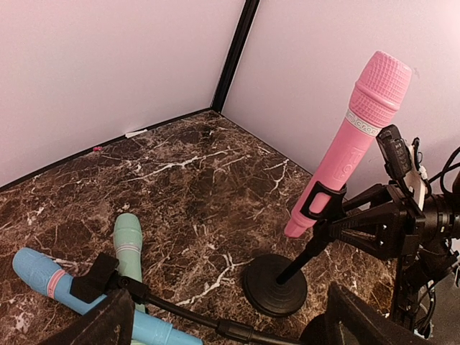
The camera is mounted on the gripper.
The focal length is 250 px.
the pink microphone seen at (359, 137) vertical offset from gripper line, end-effector frame (centimeters; count up as positive): +4
lateral move to align with the pink microphone seen at (359, 137) (centimeters; count left as positive): -12
end effector to the pink microphone seen at (359, 137) axial (centimeters): 13
